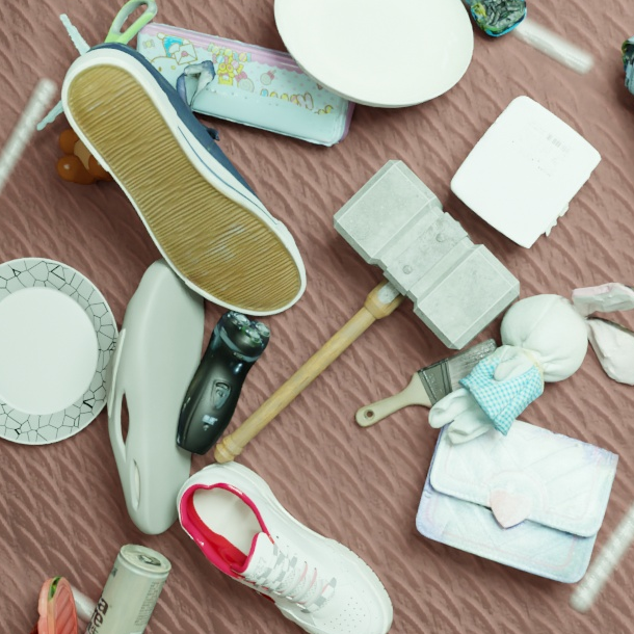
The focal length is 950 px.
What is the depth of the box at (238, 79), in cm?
91.0
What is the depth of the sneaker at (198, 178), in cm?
87.6
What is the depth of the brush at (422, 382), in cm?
90.1
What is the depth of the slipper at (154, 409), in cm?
91.7
